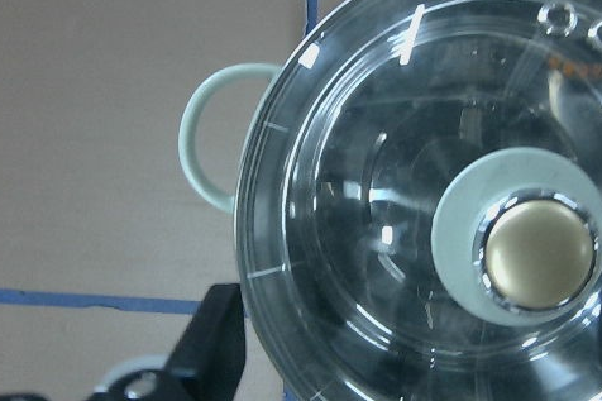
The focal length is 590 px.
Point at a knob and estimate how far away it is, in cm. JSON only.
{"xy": [539, 252], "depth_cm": 20.3}
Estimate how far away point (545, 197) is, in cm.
20.6
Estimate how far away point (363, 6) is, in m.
0.261
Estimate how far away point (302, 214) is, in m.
0.287
